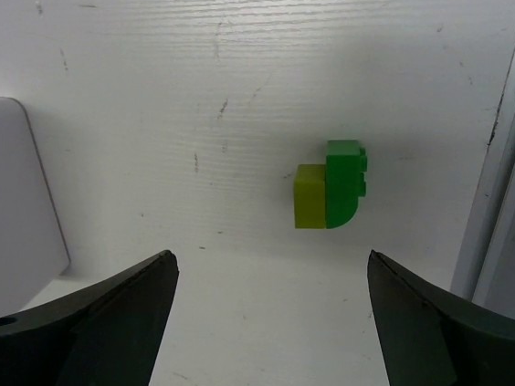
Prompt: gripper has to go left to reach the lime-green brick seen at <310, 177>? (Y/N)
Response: N

